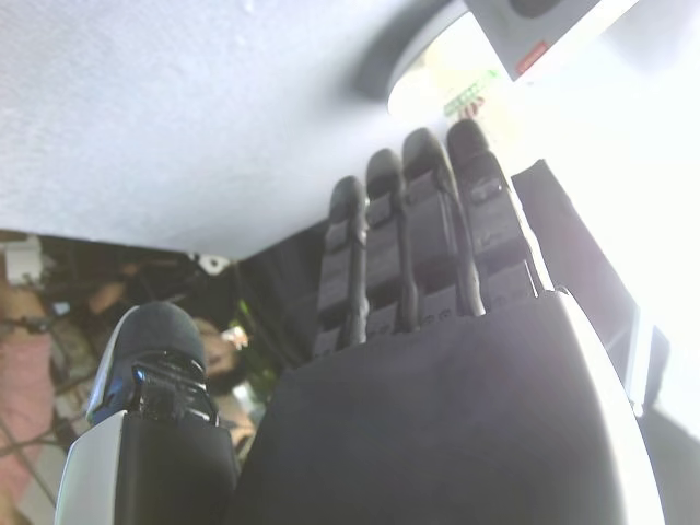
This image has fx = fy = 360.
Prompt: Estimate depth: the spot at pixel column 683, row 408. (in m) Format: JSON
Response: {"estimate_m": 0.651}

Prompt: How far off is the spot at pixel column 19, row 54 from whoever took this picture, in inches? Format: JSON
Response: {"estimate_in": 6.7}

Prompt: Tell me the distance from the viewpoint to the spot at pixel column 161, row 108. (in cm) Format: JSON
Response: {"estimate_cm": 26.2}

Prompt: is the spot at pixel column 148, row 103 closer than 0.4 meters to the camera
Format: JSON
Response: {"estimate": true}

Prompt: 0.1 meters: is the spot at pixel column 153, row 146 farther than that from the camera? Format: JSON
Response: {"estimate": true}

